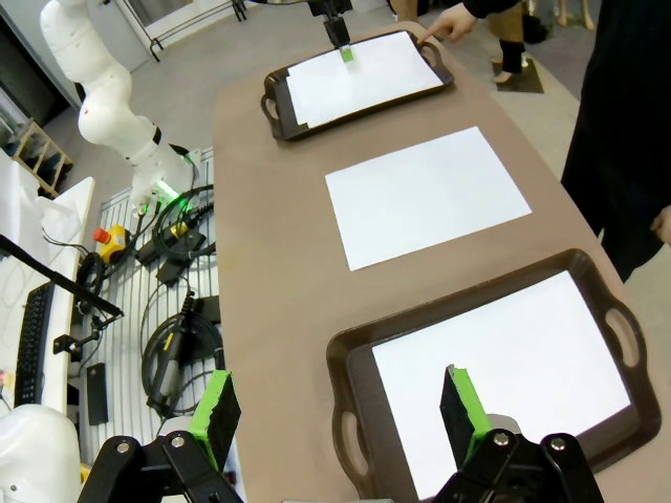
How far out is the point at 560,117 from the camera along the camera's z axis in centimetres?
169.7

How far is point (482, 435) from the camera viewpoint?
3.62 inches

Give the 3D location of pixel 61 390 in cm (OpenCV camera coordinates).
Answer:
(-66.8, 31.3, 70.7)

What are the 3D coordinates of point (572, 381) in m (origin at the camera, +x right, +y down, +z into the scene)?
(0.300, 0.152, 0.396)

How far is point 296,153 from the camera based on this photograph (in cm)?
73.2

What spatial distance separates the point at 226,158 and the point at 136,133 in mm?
252

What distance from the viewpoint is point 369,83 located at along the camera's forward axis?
0.780m

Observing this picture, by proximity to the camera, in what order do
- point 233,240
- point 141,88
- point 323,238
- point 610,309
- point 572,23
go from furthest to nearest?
point 141,88, point 572,23, point 233,240, point 323,238, point 610,309

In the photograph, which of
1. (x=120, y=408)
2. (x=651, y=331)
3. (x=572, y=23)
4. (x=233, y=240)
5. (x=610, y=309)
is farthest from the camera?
(x=572, y=23)

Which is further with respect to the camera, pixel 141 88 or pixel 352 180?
pixel 141 88

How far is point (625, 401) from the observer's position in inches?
14.10

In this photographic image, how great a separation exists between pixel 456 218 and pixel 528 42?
7.916 feet

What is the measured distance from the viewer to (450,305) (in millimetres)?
482

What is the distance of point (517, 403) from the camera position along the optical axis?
40.7 cm

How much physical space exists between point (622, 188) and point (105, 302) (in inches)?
43.87

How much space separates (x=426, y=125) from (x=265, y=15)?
3.793 m

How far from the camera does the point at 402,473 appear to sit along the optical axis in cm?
40.4

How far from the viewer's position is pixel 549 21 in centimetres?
217.7

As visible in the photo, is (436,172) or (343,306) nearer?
(343,306)

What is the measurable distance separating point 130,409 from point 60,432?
405 millimetres

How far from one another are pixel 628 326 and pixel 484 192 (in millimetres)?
308

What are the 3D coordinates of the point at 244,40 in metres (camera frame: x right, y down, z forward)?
(-0.902, -2.184, 3.209)

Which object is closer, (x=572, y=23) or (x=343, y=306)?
(x=343, y=306)
